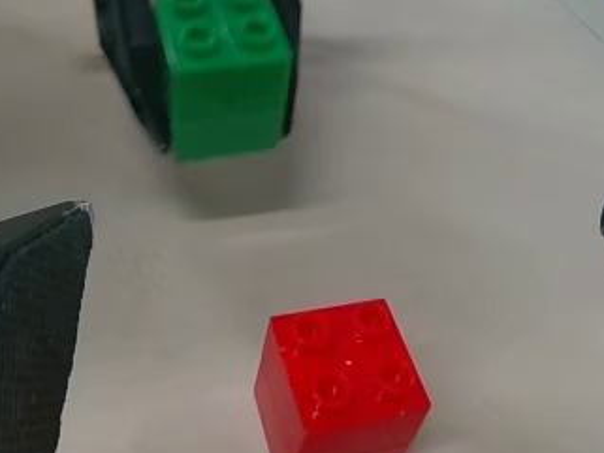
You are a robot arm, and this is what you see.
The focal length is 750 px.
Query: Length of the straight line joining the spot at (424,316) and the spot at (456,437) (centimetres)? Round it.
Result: Roughly 4 cm in a straight line.
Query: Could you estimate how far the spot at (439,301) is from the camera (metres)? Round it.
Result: I'd estimate 0.24 m.
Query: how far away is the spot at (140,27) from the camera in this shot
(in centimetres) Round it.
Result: Looks like 21 cm.
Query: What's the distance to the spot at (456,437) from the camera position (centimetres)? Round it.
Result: Approximately 21 cm.
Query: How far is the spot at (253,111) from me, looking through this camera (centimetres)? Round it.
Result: Roughly 20 cm from the viewpoint.
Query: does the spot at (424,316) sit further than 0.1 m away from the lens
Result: yes
